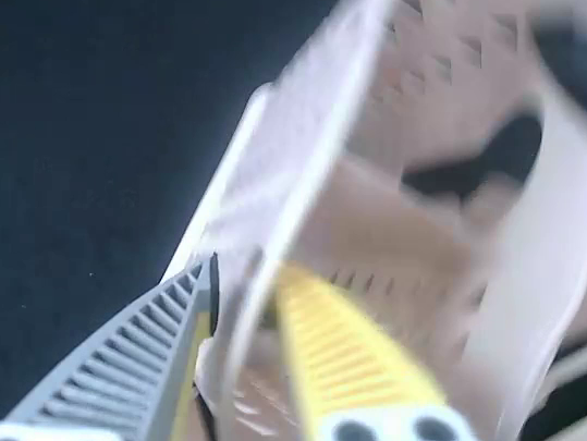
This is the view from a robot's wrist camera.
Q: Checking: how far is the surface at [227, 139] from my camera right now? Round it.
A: 12 inches
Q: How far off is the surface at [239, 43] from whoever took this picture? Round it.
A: 13 inches
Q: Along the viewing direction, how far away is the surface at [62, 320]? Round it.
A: 11 inches
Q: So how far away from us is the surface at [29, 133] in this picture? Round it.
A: 13 inches
